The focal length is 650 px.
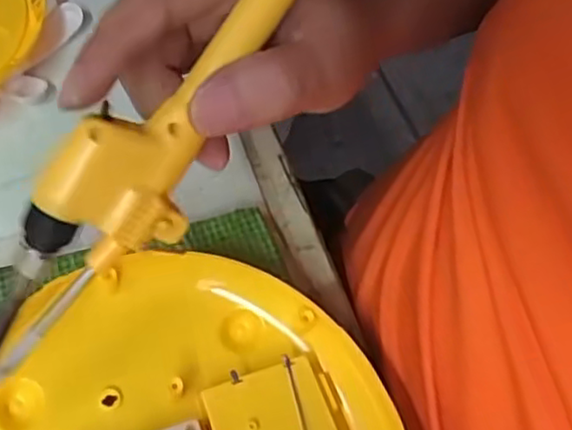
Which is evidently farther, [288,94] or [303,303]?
[303,303]

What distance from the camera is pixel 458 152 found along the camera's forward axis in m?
0.30

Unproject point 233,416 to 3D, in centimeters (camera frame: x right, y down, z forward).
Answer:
(-2.3, 7.9, 27.4)

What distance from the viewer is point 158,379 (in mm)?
290

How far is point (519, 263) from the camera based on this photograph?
26.3 cm

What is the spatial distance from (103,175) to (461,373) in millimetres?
176

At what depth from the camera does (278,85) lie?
0.675 ft

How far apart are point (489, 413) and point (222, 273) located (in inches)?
4.67

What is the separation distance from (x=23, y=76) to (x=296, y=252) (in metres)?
0.19

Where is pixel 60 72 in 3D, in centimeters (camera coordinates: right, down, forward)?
(-13.7, -8.6, 37.1)

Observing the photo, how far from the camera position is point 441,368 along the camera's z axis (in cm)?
30.5

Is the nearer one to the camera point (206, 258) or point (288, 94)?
point (288, 94)

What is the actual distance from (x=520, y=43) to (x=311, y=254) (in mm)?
151

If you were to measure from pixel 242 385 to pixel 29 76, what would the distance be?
220 millimetres

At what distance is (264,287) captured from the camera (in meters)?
0.30

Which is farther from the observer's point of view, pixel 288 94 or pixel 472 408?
pixel 472 408

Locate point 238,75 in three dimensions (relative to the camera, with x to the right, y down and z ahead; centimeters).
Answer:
(-1.5, -4.5, 20.3)

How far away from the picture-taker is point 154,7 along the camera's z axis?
19.3 centimetres

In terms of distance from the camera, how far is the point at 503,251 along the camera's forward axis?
26.7 cm

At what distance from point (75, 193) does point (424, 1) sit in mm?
186

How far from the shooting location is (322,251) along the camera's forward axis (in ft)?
1.19
